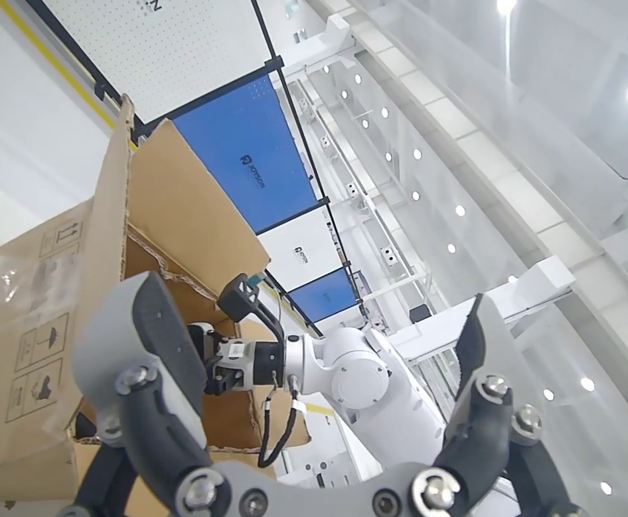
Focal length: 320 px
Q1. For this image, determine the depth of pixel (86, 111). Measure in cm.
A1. 183 cm

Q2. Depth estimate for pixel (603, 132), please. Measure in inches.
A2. 169 in

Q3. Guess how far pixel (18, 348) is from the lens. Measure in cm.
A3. 24 cm

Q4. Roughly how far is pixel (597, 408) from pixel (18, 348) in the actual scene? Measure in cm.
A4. 764 cm

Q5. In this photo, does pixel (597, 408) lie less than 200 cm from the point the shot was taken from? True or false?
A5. false

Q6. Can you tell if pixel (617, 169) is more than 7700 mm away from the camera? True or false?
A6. false

